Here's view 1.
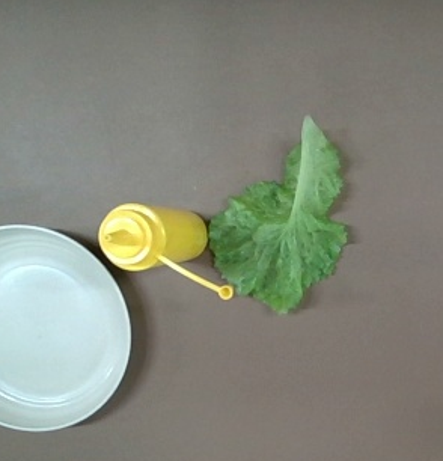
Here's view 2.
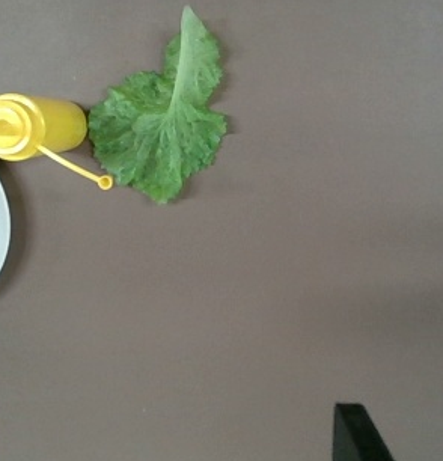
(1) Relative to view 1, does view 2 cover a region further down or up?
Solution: down
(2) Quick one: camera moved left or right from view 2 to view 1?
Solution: left
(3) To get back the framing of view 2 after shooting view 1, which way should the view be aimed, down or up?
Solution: down
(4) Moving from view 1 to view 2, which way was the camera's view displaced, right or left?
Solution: right
